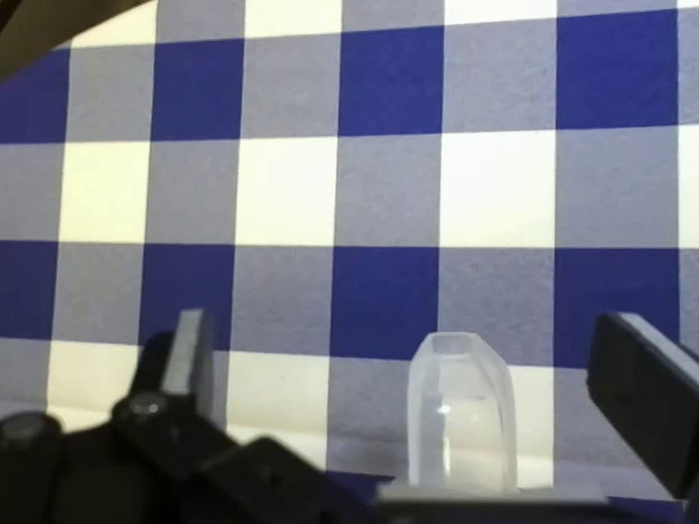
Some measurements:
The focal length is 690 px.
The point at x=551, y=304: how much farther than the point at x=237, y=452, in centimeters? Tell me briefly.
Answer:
Something like 16.5 centimeters.
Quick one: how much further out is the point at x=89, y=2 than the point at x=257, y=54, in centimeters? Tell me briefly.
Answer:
79.5 centimeters more distance.
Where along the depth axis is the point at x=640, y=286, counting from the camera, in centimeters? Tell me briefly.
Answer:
25.8 centimeters from the camera.
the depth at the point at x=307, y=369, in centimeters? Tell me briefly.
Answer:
Roughly 27.1 centimeters from the viewpoint.
